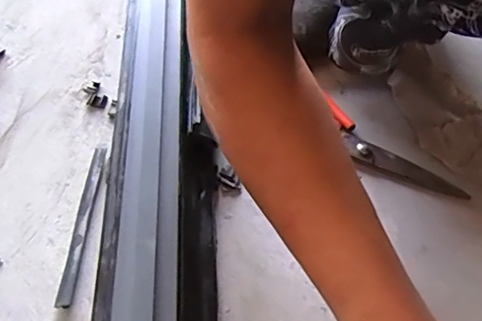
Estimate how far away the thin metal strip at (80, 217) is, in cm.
38.1
